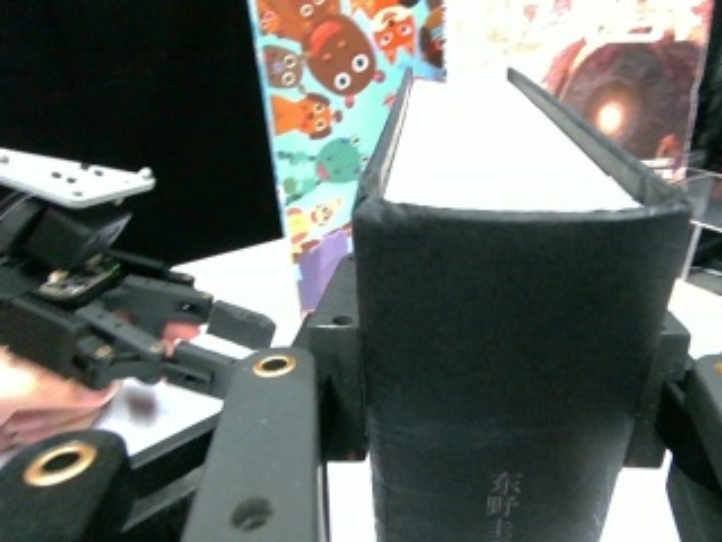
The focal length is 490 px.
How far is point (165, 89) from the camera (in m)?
0.96
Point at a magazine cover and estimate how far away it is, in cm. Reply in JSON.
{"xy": [339, 48], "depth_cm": 29.4}
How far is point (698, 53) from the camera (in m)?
0.33
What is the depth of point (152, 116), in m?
0.96
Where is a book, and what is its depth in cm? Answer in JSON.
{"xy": [515, 283], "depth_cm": 5.9}
